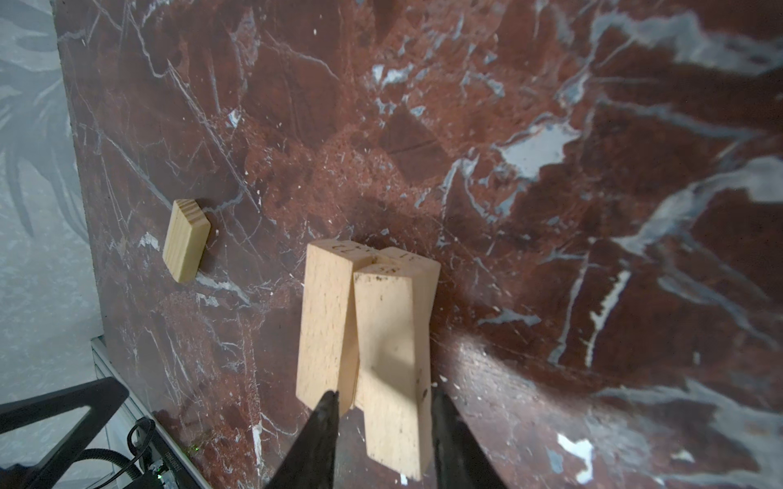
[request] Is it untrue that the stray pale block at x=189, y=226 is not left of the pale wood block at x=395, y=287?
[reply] yes
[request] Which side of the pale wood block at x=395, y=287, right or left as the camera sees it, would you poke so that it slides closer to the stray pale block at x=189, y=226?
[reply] right
